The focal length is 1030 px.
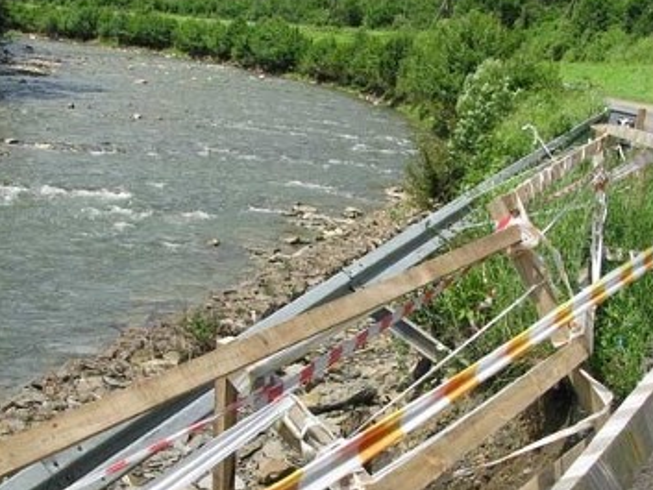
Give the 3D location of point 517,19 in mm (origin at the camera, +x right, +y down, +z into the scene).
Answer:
(13634, -16150, 73492)

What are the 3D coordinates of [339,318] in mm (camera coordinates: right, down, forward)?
(39, 222, 3104)

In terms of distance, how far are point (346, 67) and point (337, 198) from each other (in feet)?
102

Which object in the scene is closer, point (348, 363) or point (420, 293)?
point (420, 293)

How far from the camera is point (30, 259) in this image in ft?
47.9

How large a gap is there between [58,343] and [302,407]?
8.07 m

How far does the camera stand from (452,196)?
15.0 m

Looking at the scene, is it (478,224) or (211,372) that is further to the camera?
(478,224)

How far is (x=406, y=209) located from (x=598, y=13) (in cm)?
4460

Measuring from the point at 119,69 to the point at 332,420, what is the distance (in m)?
45.1

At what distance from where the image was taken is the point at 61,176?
2110 centimetres

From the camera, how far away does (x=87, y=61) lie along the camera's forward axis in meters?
54.1

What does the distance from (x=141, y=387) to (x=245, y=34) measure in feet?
204

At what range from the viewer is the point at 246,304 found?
39.7ft

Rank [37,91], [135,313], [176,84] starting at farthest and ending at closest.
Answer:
[176,84] → [37,91] → [135,313]

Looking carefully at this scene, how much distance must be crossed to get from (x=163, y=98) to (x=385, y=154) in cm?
1306

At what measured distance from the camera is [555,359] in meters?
4.27

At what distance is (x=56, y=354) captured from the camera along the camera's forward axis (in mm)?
10929

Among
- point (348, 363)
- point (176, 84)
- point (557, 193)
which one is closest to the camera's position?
point (557, 193)

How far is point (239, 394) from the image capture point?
10.2 ft

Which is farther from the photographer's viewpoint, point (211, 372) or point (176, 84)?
point (176, 84)

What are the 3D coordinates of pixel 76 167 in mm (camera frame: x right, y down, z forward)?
(-5340, -1664, 22369)

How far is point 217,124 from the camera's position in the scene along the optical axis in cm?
3136
